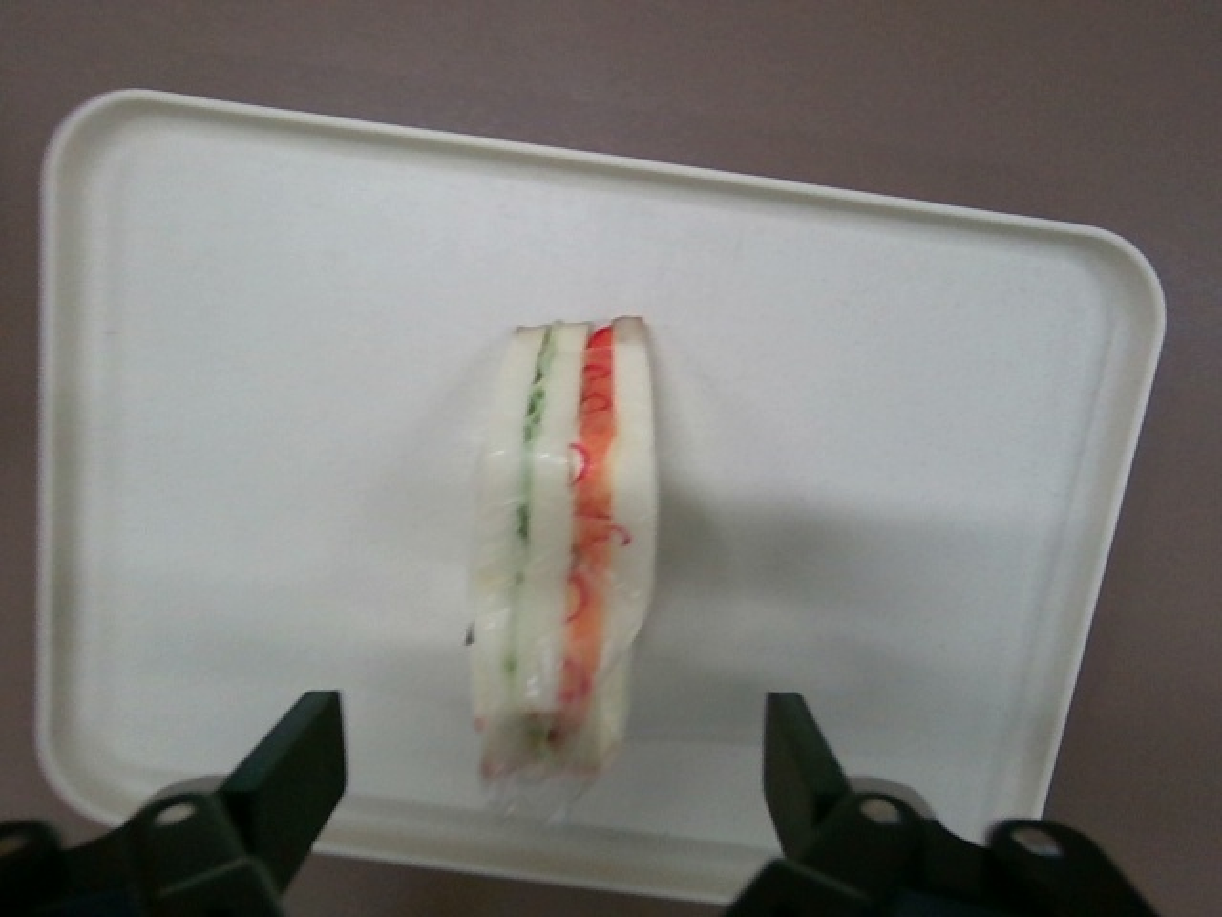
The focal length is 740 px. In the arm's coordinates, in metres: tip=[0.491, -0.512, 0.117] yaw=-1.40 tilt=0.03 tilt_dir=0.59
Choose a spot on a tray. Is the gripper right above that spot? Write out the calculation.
Tray: at (230, 344)
Going straight down, the gripper lands at: (571, 648)
Error right in the picture: about -0.126 m
Error up in the picture: about 0.084 m
Picture right, in the arm's axes = (cos(yaw), sin(yaw)) = (cos(-1.40), sin(-1.40)) = (0.170, -0.985)
Picture up, in the arm's axes = (-sin(yaw), cos(yaw)) = (0.985, 0.170)
Move = error right * picture right + error up * picture up = -0.126 * (0.170, -0.985) + 0.084 * (0.985, 0.170) = (0.061, 0.138) m
Target = tip + move = (0.491, -0.512) + (0.061, 0.138) = (0.552, -0.374) m
Distance to move = sqrt(0.061^2 + 0.138^2) = 0.151 m
Lined up (within 0.02 m)? 0.151 >= 0.02, so no
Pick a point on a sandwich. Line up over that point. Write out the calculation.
Sandwich: at (568, 547)
Going straight down, the gripper lands at: (571, 648)
Error right in the picture: about -0.002 m
Error up in the picture: about 0.025 m
Picture right, in the arm's axes = (cos(yaw), sin(yaw)) = (cos(-1.40), sin(-1.40)) = (0.170, -0.985)
Picture up, in the arm's axes = (-sin(yaw), cos(yaw)) = (0.985, 0.170)
Move = error right * picture right + error up * picture up = -0.002 * (0.170, -0.985) + 0.025 * (0.985, 0.170) = (0.024, 0.006) m
Target = tip + move = (0.491, -0.512) + (0.024, 0.006) = (0.515, -0.506) m
Distance to move = sqrt(0.024^2 + 0.006^2) = 0.025 m
Lined up before moving (within 0.02 m)? 0.025 >= 0.02, so no
